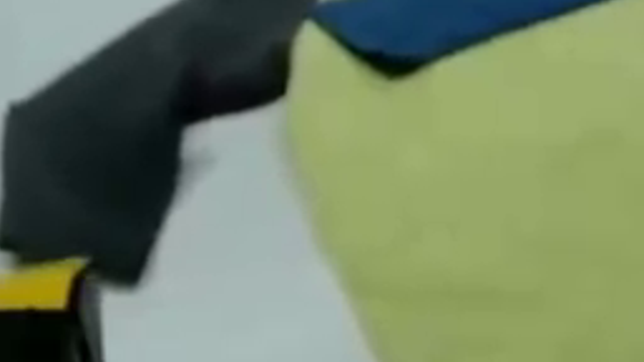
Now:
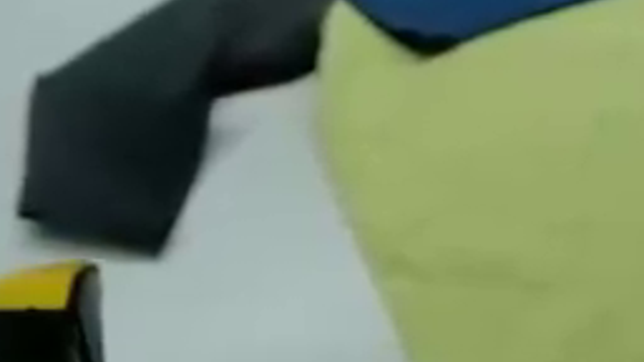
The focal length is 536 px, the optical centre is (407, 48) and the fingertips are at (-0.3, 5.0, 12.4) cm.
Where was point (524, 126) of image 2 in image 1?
[495, 145]
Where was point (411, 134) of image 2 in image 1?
[381, 156]
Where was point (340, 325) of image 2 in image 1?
[319, 349]
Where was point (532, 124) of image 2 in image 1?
[503, 142]
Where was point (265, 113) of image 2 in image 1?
[237, 138]
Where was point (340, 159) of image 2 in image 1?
[314, 183]
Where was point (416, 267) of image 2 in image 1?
[394, 288]
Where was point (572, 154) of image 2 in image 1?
[545, 171]
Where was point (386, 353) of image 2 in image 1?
out of view
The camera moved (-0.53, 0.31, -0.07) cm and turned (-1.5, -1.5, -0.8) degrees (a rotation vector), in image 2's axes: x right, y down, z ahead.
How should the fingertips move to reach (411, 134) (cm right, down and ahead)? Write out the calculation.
In image 1: (381, 156)
Lens distortion: too large to triangulate
Estimated depth ≈ 26.2 cm
Right of the camera = (x - centre x) × depth / focal length = (411 - 407) × 26.2 / 536 = 0.2 cm
Down from the camera = (y - centre y) × depth / focal length = (134 - 48) × 26.2 / 536 = 4.2 cm
From the fingertips = (right, down, depth) - fingertips = (0.2, 4.2, 26.2) - (-0.3, 5.0, 12.4) = (0.5, -0.8, 13.8) cm
If I closed now, would that point be between the fingertips? no
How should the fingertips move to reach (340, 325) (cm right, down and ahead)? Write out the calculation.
In image 1: (319, 349)
Lens distortion: too large to triangulate
Estimated depth ≈ 18.6 cm
Right of the camera ≈ -2.6 cm
Down from the camera ≈ 10.7 cm
From the fingertips = (right, down, depth) - fingertips = (-2.6, 10.7, 18.6) - (-0.3, 5.0, 12.4) = (-2.3, 5.7, 6.2) cm
If I closed now, would that point be between the fingertips? no
